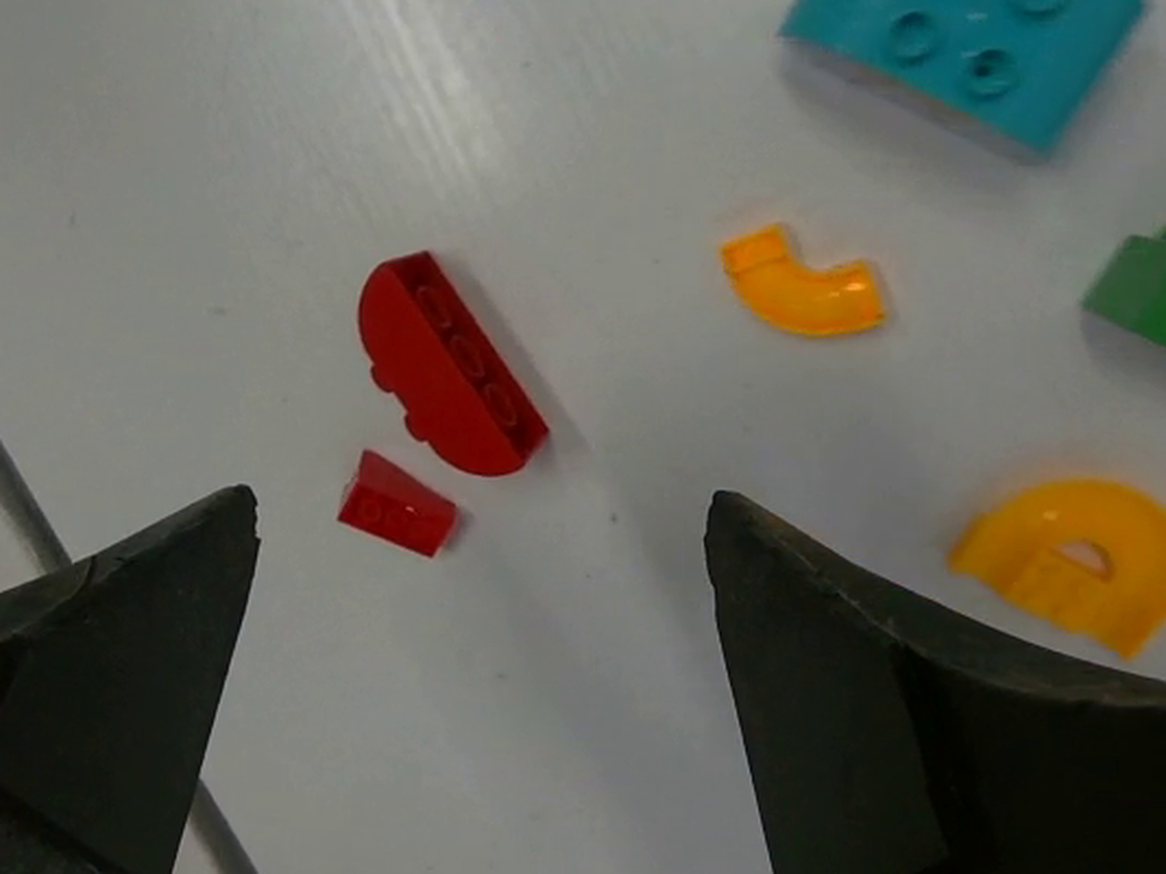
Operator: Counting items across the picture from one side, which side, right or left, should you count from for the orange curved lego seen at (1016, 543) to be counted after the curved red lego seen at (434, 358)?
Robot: left
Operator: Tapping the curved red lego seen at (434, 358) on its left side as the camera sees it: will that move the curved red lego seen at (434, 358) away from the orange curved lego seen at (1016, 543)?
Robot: no
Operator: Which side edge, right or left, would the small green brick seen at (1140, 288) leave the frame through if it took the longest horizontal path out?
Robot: left
